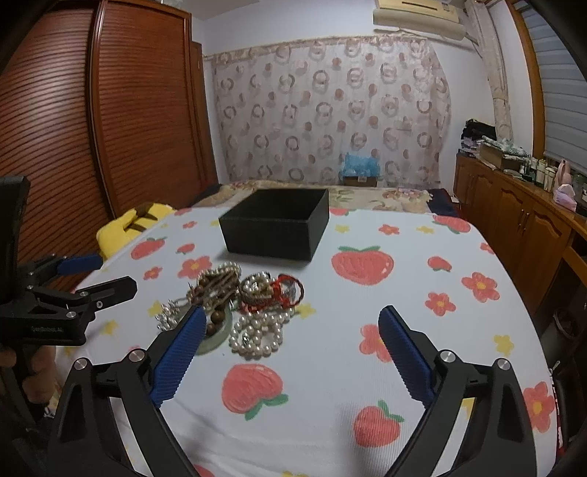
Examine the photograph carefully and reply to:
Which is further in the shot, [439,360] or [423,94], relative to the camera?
[423,94]

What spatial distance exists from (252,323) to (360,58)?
2.257 m

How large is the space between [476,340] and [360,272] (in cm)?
15.6

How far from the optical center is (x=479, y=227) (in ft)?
4.411

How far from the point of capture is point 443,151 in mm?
1712

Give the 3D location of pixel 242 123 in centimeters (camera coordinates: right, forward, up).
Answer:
(-51.3, 206.9, 118.6)

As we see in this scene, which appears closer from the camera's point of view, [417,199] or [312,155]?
[417,199]

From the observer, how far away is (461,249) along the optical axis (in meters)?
0.270

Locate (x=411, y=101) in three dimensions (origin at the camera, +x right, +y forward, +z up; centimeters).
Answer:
(105.6, 157.1, 124.7)

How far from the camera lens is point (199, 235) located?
39.1 centimetres

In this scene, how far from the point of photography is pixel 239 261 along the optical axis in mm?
305

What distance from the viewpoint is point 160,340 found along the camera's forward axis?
74 mm

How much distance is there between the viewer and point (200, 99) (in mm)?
1838

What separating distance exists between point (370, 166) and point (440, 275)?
1917mm

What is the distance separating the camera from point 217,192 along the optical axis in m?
1.354

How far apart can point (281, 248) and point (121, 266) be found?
300 mm

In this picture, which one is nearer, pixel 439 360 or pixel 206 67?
pixel 439 360
